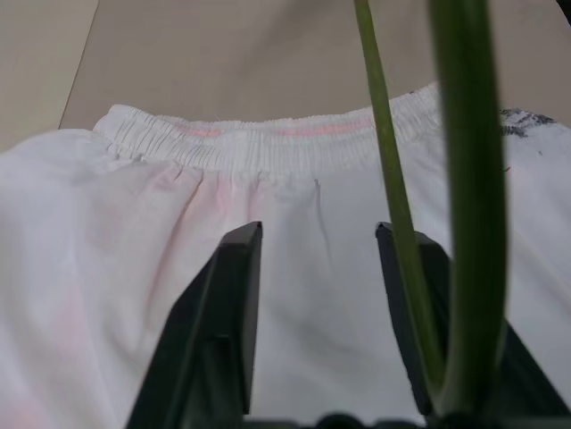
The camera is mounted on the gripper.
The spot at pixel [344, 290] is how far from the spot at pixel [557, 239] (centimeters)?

10.9cm

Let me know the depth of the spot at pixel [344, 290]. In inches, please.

6.9in

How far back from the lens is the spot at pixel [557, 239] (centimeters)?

17.4cm

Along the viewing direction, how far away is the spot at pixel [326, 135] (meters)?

0.218m

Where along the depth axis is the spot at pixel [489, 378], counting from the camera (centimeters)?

6.8cm

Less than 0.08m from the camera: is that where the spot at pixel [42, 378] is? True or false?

false

